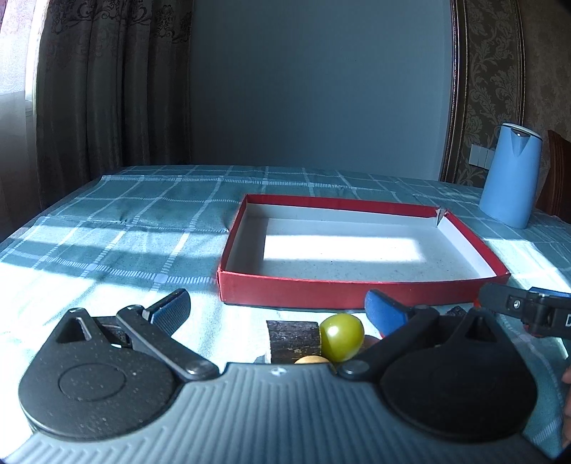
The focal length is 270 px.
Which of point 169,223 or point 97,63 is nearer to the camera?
point 169,223

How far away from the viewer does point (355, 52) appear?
94.3 cm

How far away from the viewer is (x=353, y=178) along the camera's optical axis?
0.623 metres

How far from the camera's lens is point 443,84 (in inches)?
34.67

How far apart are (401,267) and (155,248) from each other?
289 mm

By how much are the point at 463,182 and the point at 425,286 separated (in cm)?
103.5

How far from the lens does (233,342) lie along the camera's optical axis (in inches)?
7.26

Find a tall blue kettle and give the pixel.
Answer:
[510,175]

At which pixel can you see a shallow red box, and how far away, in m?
(350, 291), 0.208 m

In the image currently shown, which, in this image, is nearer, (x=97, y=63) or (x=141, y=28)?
(x=97, y=63)

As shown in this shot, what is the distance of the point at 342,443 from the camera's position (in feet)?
0.119

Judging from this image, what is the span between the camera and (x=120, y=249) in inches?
11.10

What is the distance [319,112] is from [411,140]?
428mm

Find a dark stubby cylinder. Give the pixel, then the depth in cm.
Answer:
[293, 341], 15.5 cm

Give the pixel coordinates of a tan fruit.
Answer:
(312,359)

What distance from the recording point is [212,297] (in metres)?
0.225

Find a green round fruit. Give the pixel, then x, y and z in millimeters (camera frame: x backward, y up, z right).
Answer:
[342, 336], at (-162, -73, 42)

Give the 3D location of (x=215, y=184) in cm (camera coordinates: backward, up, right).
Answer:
(-51.0, 8.1, -12.2)

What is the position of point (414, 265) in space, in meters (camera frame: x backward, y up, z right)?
(-0.290, -0.047, 0.166)

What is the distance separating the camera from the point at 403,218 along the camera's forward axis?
0.382 meters

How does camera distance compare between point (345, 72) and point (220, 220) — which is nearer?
point (220, 220)

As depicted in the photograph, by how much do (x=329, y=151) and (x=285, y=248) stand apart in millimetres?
953
